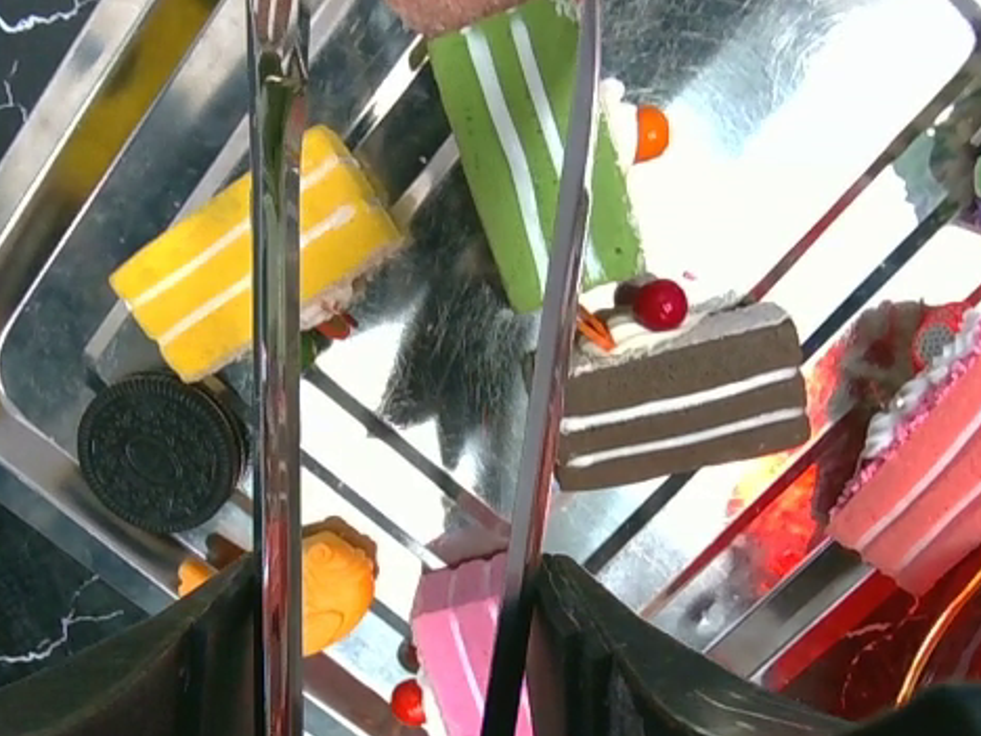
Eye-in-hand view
L/R offset to the green sweet located at [527, 133]: 2.8 cm right
